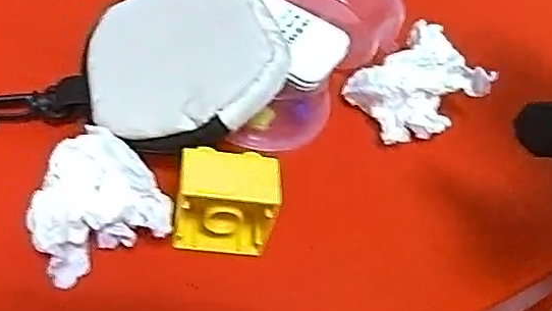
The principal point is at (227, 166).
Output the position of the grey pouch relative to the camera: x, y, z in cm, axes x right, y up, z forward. (-1.9, 3.9, 22.2)
